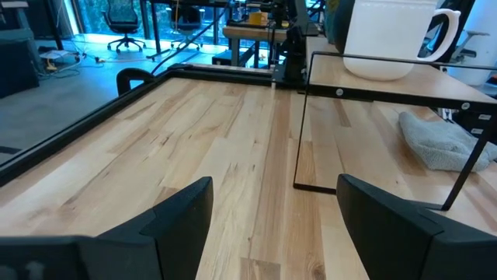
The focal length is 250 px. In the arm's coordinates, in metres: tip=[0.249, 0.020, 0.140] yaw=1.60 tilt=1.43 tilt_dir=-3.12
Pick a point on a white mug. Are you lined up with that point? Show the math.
White mug: at (385, 39)
Going straight down, the gripper lands: below the picture
Gap right in the picture ~ 0.139 m
Gap up in the picture ~ 0.221 m
Picture right, in the arm's axes = (cos(yaw), sin(yaw)) = (cos(1.60), sin(1.60)) = (-0.029, 1.000)
Picture up, in the arm's axes = (-sin(yaw), cos(yaw)) = (-1.000, -0.029)
Move = gap right * picture right + gap up * picture up = 0.139 * (-0.029, 1.000) + 0.221 * (-1.000, -0.029) = (-0.225, 0.133) m
Goal = tip + move = (0.249, 0.020) + (-0.225, 0.133) = (0.024, 0.153) m
Length of the move = sqrt((-0.225)**2 + 0.133**2) = 0.261 m
Lined up (within 0.02 m)? 0.261 >= 0.02, so no
